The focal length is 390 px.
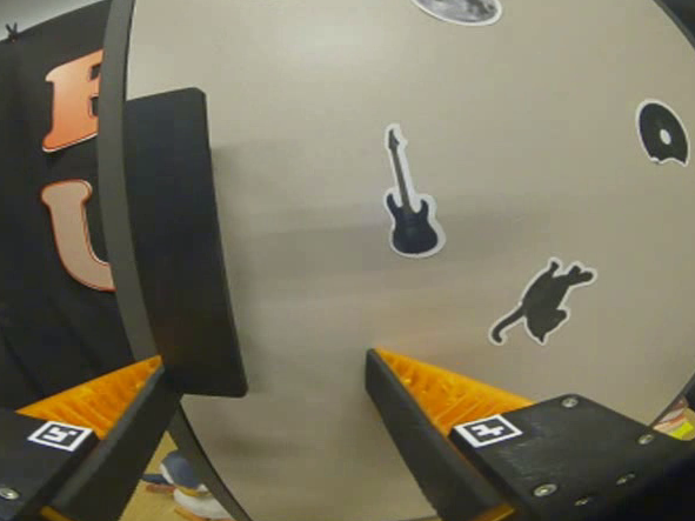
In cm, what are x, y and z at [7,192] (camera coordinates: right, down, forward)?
(-85.6, -17.0, 64.8)

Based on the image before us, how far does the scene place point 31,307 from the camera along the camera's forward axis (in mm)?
712

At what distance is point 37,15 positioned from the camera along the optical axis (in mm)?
697

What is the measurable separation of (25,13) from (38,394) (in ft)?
4.836

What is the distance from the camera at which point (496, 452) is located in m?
0.073

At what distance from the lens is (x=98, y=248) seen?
739 millimetres

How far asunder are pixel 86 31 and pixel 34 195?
548 mm

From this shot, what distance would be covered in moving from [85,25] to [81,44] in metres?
0.087

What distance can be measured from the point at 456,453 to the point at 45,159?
100.8cm

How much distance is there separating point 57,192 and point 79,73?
36.2cm

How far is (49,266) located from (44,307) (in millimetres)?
133

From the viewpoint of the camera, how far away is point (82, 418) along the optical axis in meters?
0.081

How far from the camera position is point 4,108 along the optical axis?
61.1cm

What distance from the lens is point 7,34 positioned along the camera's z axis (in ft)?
2.077

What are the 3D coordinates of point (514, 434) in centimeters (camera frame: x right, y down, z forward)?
(4.4, 5.0, 7.9)

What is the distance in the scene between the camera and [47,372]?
0.735 m

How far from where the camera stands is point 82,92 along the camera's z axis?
659 mm

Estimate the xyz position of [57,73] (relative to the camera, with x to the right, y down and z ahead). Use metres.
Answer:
(-0.736, -0.540, 0.635)
